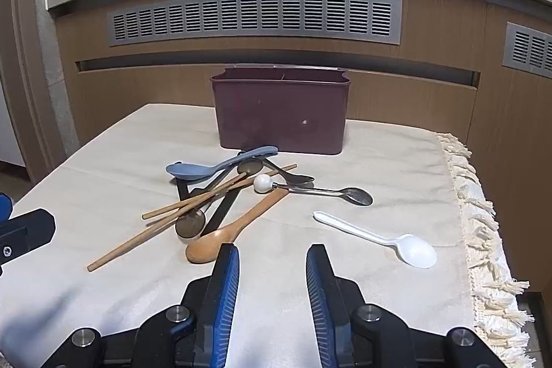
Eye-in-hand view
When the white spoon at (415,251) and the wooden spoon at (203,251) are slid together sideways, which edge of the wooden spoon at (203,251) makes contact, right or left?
right
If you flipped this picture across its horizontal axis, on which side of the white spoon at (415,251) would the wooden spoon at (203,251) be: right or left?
left
